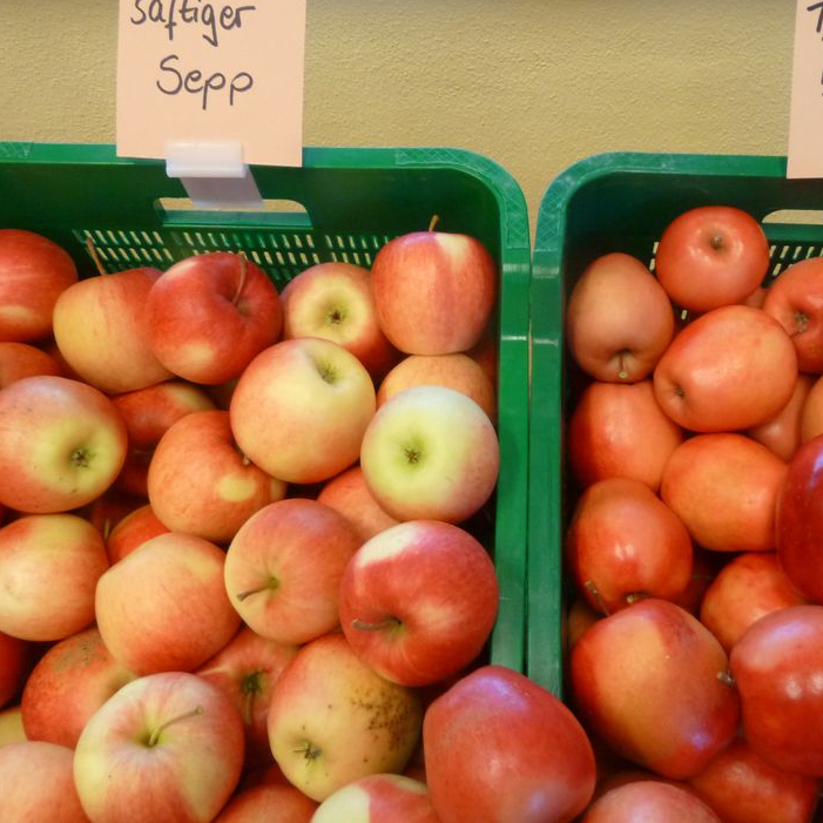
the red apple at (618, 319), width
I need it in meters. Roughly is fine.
0.07

